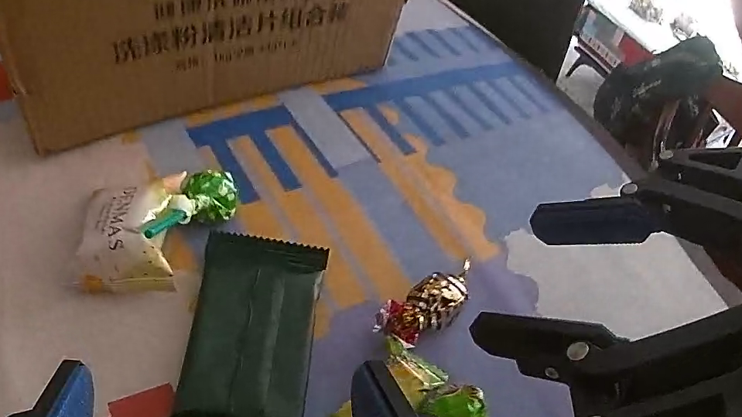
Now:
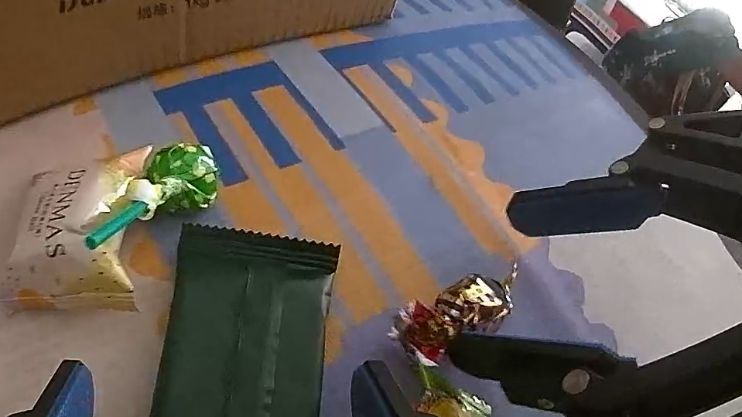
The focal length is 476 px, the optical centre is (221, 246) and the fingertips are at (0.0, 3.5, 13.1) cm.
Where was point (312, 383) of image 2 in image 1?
[304, 349]
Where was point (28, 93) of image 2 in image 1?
[86, 126]
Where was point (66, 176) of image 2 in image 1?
[122, 191]
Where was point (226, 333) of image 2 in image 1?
[240, 312]
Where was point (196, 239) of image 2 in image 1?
[219, 243]
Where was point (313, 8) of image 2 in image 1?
[316, 61]
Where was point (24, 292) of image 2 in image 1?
[88, 276]
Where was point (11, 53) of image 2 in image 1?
[76, 94]
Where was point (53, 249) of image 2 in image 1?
[114, 243]
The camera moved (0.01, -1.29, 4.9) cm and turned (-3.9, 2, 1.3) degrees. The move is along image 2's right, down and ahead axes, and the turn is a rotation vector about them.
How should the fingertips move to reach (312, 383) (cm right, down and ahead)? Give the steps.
In image 1: (304, 349)
Lens distortion: small
Without the rotation = (304, 349) rotated by (3.9, -2, -1.3) degrees = (288, 313)
Disparity in y = 313 - 383 = -70 px
Pixels from centre = 313 - 246 = 67 px
Depth = (focal length * move down - pixels from centre * move ahead) / disparity = (476 * (-1.29) - 67 * 4.9) / (-70) = (-614.04 - 328.3) / (-70) = -942.34 / (-70) = 13.5 cm
Right of the camera: about 2.7 cm
Down from the camera: about 4.1 cm
From the fingertips = (right, down, depth) - fingertips = (2.7, 4.1, 13.5) - (0.0, 3.5, 13.1) = (2.7, 0.6, 0.4) cm
Is that point where the fingertips would close? maybe
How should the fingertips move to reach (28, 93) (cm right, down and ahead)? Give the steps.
In image 1: (86, 126)
Lens distortion: too large to triangulate
Depth: about 18.2 cm
Right of the camera: about -8.2 cm
Down from the camera: about -6.4 cm
From the fingertips = (right, down, depth) - fingertips = (-8.2, -6.4, 18.2) - (0.0, 3.5, 13.1) = (-8.2, -9.9, 5.1) cm
Is that point where the fingertips would close? no
